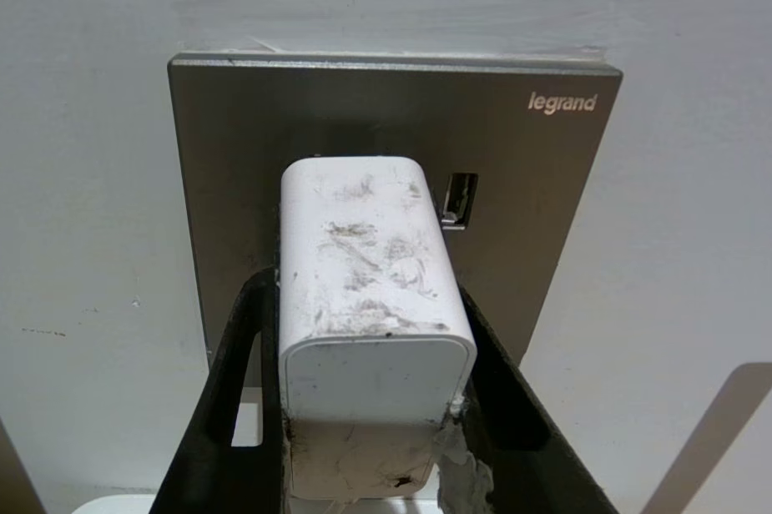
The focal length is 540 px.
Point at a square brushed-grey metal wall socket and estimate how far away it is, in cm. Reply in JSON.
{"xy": [497, 122], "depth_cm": 11.2}
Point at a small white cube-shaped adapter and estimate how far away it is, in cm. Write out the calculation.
Position in the image: (375, 339)
Edges: (279, 328), (469, 328)
Span in pixels = 469 - 279 = 190 px
Actual span: about 3.1 cm
Depth = focal length * actual span / span in pixels = 540 * 3.1 / 190 = 8.8 cm
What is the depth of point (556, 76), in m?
0.10
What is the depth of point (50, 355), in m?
0.17
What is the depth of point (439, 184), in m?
0.12
